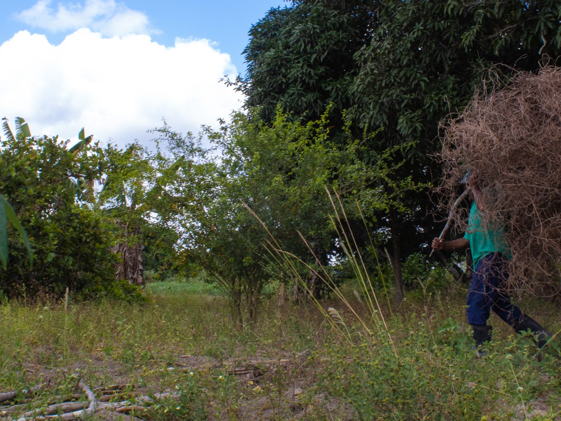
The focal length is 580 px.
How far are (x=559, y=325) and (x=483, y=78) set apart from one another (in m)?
3.34

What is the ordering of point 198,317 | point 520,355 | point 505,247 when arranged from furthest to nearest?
1. point 198,317
2. point 505,247
3. point 520,355

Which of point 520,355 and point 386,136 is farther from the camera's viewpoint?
point 386,136

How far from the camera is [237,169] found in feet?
26.4

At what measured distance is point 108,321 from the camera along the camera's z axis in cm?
688

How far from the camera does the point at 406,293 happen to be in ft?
41.0

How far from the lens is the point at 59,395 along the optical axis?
11.7 ft

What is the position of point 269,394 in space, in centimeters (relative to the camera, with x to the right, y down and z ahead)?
(-7, 122, 391)

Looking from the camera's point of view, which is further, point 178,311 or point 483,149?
point 178,311

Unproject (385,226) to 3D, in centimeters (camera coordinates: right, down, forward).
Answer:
(222, 33, 1241)

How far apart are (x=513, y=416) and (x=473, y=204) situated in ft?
7.99

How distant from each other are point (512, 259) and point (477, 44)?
15.5 ft

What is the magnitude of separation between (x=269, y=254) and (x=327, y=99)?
4.62 metres

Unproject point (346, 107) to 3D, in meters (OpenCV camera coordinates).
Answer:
(1.26, -2.00, 11.14)

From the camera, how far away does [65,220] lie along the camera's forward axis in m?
9.75

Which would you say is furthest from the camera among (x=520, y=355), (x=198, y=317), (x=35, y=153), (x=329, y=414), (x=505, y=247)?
(x=35, y=153)

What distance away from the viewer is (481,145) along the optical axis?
465 cm

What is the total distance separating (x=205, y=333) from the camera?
6546 millimetres

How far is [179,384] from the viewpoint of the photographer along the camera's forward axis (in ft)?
12.4

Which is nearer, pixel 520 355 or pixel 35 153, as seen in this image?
pixel 520 355

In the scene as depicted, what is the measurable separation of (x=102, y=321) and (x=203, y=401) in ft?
12.1

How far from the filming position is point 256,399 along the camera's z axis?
3.89 meters

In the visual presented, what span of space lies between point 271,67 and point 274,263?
5.12 m
